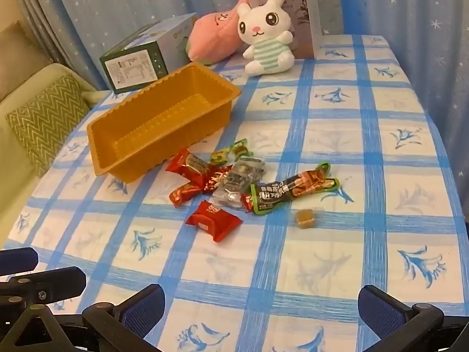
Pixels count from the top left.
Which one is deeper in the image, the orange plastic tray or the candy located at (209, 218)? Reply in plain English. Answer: In terms of distance to the camera, between the candy located at (209, 218) and the orange plastic tray the larger belongs to the orange plastic tray.
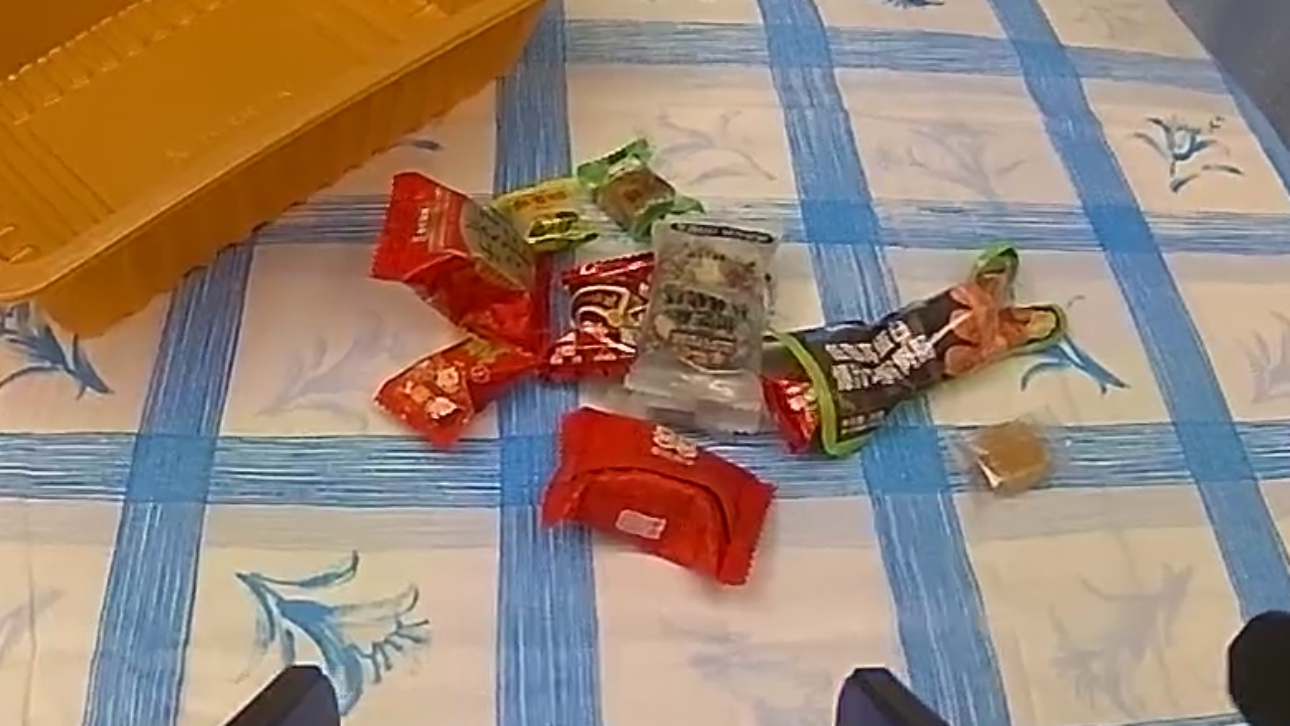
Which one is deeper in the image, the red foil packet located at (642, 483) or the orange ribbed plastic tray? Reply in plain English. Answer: In terms of distance to the camera, between the orange ribbed plastic tray and the red foil packet located at (642, 483) the larger belongs to the orange ribbed plastic tray.
